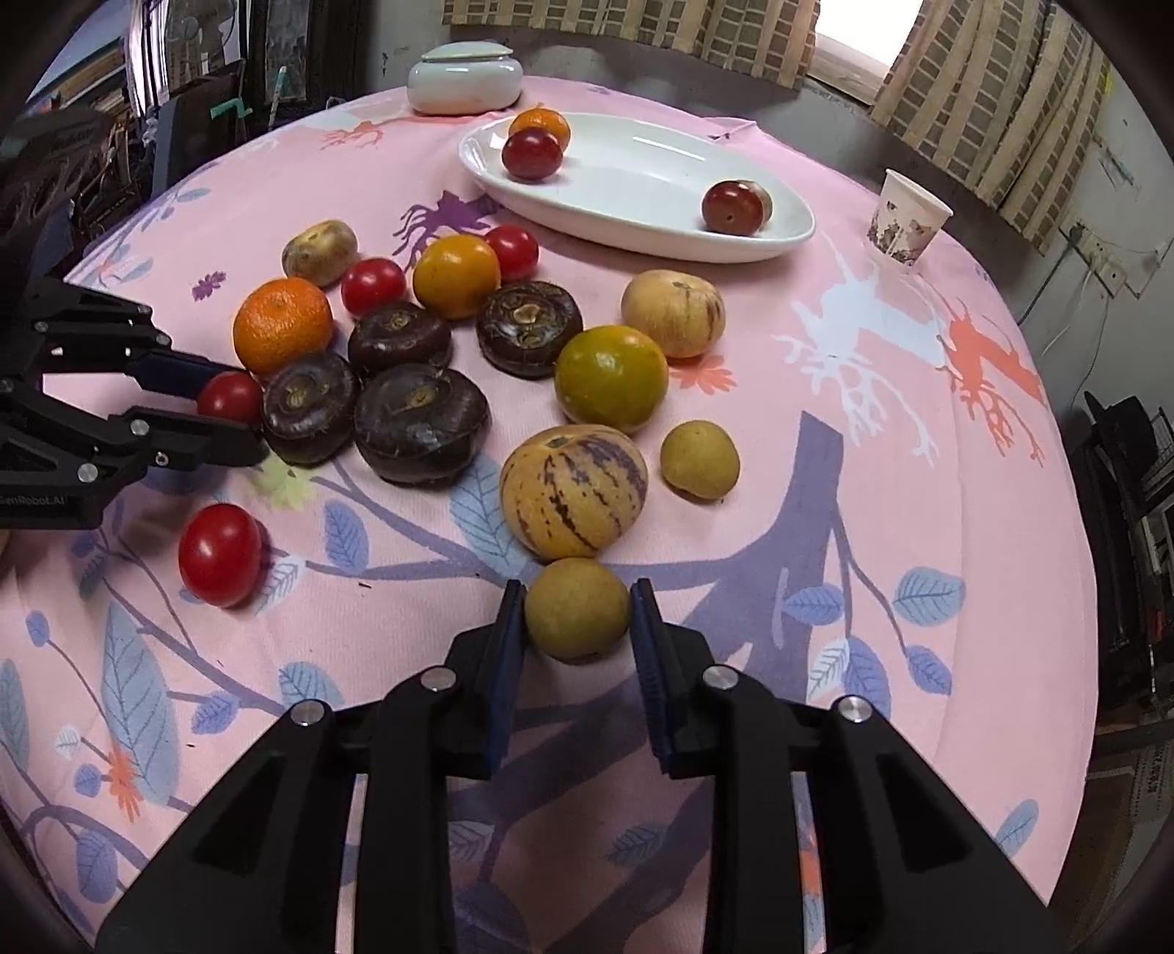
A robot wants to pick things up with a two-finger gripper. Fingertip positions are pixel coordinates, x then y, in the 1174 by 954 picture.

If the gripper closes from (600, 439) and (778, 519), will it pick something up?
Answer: No

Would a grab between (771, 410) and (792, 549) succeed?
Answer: No

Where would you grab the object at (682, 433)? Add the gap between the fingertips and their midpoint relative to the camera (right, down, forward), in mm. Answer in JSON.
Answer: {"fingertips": [[635, 427], [757, 506]], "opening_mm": 51, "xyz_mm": [40, -5, 154]}

